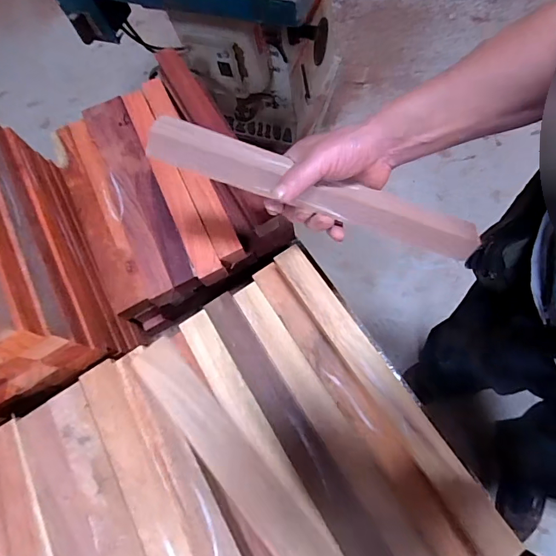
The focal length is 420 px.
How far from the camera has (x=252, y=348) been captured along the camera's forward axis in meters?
0.44

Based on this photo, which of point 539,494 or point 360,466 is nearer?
point 360,466

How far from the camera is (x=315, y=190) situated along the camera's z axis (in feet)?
1.22

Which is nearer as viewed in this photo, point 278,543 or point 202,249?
point 278,543

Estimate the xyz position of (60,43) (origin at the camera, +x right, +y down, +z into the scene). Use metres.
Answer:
(-0.889, -0.979, 1.679)

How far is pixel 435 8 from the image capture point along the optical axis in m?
1.68

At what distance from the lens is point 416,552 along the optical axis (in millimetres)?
385

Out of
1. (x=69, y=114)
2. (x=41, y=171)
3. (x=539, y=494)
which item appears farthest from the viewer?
(x=69, y=114)

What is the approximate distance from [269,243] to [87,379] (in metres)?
0.25

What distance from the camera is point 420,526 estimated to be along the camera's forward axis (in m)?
0.39

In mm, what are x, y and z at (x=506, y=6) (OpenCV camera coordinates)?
(1038, -1230, 1622)

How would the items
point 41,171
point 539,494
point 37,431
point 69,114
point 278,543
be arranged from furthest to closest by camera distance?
point 69,114 → point 539,494 → point 41,171 → point 37,431 → point 278,543

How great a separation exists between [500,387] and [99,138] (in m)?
0.76

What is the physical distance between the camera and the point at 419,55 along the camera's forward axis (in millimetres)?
1560

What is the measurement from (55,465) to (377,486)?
279 mm

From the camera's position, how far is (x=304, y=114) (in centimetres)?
134.2

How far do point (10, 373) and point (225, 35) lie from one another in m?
0.94

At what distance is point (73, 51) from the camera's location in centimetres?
170.5

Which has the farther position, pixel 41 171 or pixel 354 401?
pixel 41 171

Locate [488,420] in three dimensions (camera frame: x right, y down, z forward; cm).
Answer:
(56.4, 36.6, 111.6)

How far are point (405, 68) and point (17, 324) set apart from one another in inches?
65.75

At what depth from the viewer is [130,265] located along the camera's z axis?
54.8 cm

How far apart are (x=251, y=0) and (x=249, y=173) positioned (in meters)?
0.54
